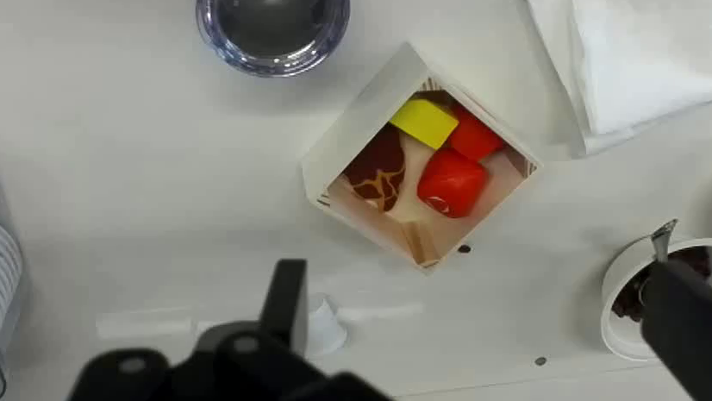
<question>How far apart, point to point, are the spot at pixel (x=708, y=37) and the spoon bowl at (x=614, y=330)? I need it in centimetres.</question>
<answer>29.2</answer>
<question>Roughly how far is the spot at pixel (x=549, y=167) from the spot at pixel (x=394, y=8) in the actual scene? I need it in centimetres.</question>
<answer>20.7</answer>
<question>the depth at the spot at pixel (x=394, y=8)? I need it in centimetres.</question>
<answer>46.8</answer>
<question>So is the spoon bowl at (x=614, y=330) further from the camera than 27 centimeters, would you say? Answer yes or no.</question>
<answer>yes</answer>
